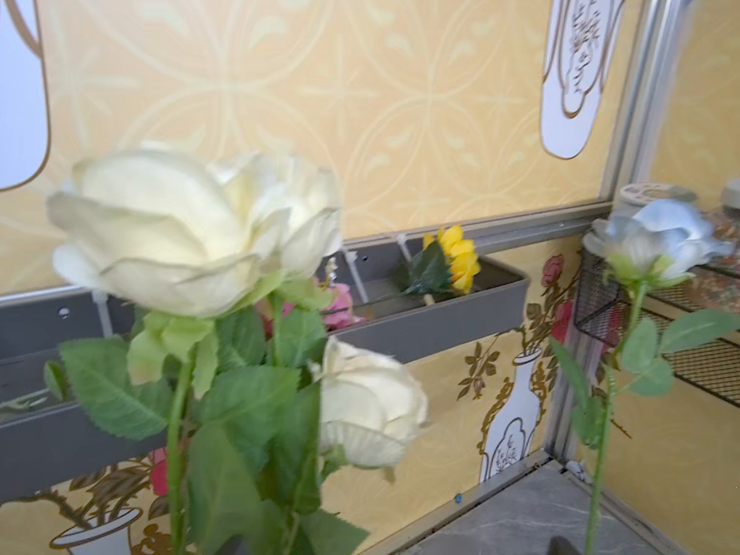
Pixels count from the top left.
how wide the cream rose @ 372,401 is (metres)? 0.055 metres.
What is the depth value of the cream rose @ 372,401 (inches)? 7.9 inches.
